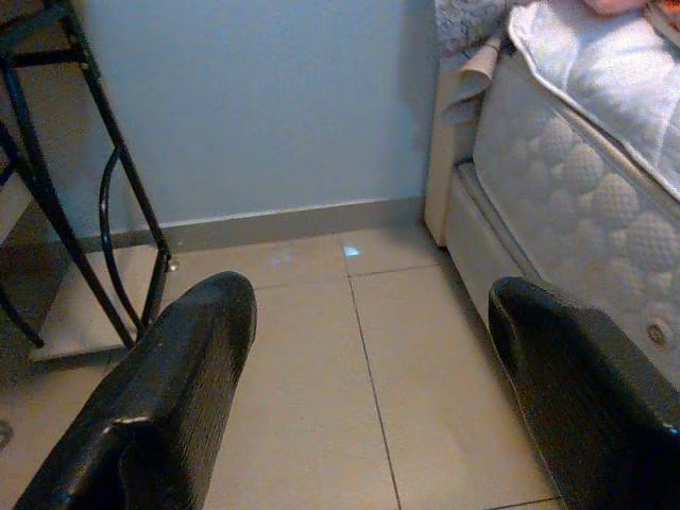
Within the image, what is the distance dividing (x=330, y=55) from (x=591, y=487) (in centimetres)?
94.0

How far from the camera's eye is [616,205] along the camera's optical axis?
0.458 m

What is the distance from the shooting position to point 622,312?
0.459 meters

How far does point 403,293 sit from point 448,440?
14.17 inches

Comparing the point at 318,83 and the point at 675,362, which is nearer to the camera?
the point at 675,362

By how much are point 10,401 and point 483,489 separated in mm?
905

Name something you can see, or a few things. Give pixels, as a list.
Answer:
- grey skirting board (288, 223)

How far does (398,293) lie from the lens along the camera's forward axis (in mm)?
1024

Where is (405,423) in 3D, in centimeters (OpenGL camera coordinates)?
(11.7, -31.4, -77.4)

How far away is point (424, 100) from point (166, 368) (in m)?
1.008

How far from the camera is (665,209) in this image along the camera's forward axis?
1.336 ft

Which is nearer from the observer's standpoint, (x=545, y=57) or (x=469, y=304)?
(x=545, y=57)

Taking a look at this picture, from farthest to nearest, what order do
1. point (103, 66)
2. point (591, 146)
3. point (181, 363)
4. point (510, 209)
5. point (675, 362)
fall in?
point (103, 66)
point (510, 209)
point (591, 146)
point (675, 362)
point (181, 363)

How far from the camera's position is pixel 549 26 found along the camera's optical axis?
2.005ft

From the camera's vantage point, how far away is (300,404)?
809 mm

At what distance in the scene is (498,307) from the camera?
9.6 centimetres

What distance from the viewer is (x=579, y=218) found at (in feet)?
1.669

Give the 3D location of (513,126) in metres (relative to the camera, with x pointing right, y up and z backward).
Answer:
(0.261, 0.185, -0.647)
